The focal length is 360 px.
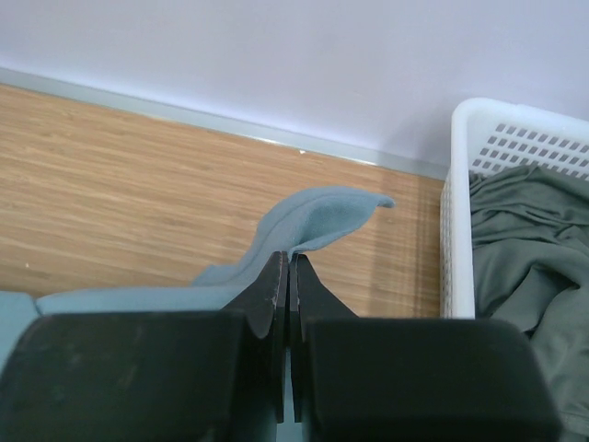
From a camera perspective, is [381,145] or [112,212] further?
[381,145]

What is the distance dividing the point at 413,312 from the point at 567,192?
20.4 centimetres

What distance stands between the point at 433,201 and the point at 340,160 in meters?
0.111

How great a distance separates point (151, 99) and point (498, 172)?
39.0 centimetres

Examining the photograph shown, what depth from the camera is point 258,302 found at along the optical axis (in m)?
0.093

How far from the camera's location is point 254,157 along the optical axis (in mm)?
387

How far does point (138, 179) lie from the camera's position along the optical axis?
355 millimetres

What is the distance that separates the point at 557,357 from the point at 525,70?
244 mm

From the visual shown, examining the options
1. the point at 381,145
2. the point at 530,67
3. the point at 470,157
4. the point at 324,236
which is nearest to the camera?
the point at 324,236

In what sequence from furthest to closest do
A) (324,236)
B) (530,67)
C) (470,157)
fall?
(470,157) > (530,67) > (324,236)

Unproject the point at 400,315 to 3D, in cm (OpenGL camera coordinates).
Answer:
(9.4, -8.5, -32.4)

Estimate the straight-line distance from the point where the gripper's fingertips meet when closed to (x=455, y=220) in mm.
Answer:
162

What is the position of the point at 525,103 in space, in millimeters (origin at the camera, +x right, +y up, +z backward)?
(224, 114, -348)

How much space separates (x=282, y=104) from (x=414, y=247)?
0.685 ft

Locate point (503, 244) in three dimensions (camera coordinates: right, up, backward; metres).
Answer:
(0.189, -0.022, -0.325)

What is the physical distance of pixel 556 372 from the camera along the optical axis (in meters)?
0.278

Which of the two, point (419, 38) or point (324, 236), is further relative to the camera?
point (419, 38)

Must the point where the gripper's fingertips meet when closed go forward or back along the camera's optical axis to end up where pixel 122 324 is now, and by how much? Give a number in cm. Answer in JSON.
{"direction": "back", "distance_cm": 11.5}

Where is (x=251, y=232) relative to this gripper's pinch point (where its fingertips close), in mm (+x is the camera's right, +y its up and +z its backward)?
(-39, 7, -194)

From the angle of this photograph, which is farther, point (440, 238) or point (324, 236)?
point (440, 238)

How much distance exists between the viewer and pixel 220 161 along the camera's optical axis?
37.8 cm

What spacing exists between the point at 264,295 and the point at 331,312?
0.83 inches

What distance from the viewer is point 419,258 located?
355 mm

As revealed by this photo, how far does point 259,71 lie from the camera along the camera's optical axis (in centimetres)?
36.4

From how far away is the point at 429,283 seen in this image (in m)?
0.344

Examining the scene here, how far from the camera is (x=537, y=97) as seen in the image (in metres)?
0.340

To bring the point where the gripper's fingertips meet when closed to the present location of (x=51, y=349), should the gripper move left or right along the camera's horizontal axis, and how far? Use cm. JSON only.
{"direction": "left", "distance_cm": 2.0}
